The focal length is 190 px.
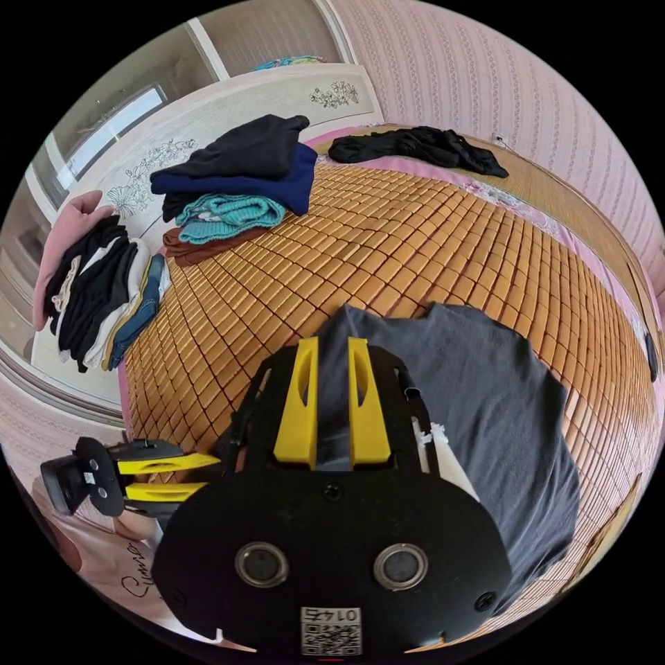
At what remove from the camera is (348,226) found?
0.287m

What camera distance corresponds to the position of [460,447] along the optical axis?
0.138 meters

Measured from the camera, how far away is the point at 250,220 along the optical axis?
10.94 inches

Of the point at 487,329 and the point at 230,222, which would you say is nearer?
the point at 487,329

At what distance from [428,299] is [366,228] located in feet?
0.508

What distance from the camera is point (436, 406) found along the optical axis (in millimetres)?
157

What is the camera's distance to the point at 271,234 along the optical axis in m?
0.331

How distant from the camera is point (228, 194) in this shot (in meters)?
0.243

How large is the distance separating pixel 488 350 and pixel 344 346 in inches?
6.02

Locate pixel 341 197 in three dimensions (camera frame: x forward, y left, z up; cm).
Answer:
(34.2, -1.6, 29.3)

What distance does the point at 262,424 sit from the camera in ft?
0.217

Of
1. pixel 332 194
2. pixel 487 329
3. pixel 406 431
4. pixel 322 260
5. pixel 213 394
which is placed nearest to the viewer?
pixel 406 431

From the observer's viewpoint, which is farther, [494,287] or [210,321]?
[210,321]

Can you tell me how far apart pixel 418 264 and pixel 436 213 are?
138 millimetres

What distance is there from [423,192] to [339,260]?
25.2 cm

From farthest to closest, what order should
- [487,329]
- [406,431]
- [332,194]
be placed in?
[332,194], [487,329], [406,431]

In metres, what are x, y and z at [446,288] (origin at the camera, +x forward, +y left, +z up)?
(0.206, -0.135, 0.060)

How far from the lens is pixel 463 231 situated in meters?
0.241

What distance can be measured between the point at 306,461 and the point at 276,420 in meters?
0.020

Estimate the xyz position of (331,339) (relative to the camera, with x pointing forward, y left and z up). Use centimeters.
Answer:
(20.0, 0.2, -0.1)

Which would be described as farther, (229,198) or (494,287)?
(229,198)

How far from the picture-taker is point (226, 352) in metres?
0.233

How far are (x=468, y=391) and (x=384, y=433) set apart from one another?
144 mm
